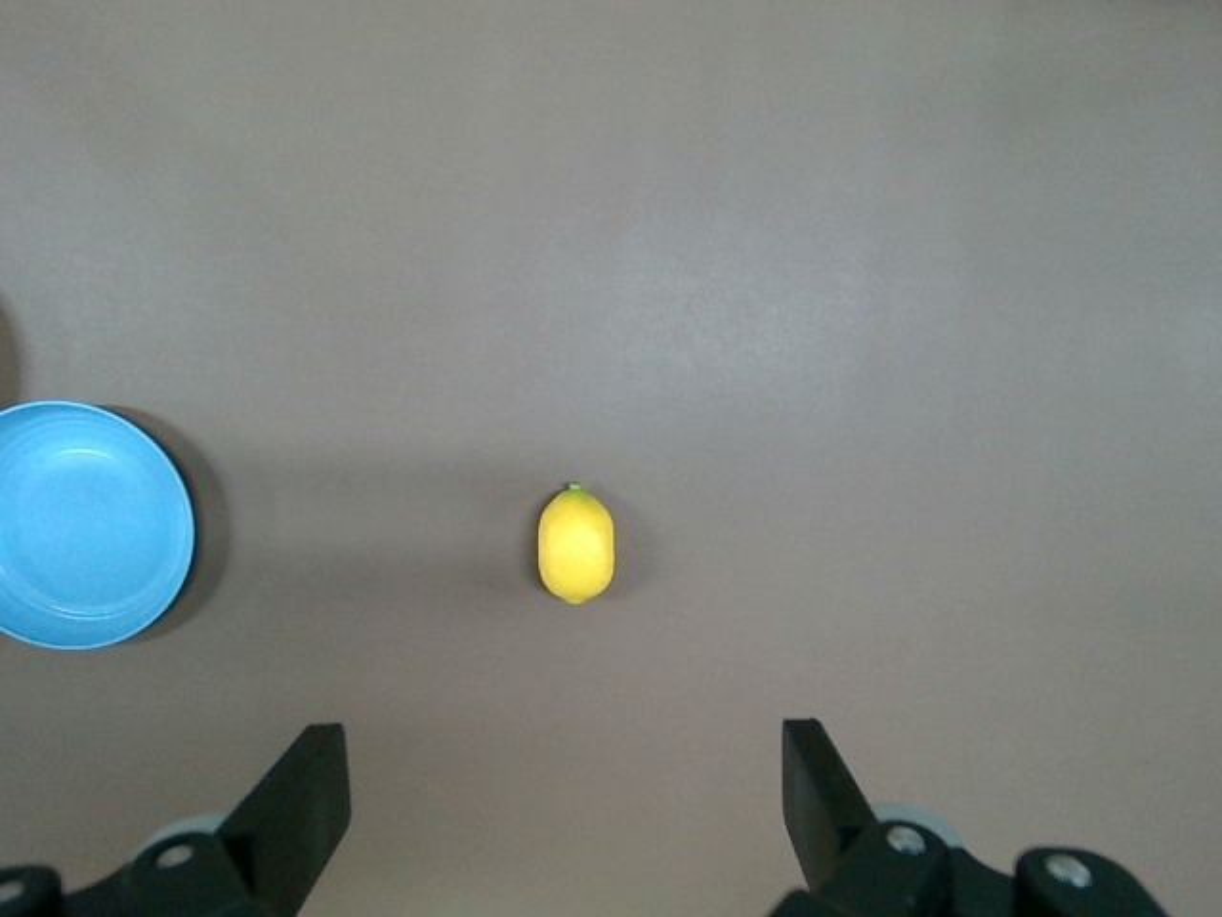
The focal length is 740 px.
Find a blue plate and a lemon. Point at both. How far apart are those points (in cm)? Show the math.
Blue plate: at (96, 505), depth ≈ 58.9 cm
Lemon: at (575, 524), depth ≈ 55.3 cm
Gap across the image ≈ 38.8 cm
Depth gap = 58.9 - 55.3 = 3.6 cm
Straight-line distance = √(gap across the image² + depth gap²) = √(38.8² + 3.6²) = 39.0 cm
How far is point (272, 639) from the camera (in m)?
0.614
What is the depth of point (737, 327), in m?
0.597
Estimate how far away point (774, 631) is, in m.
0.625
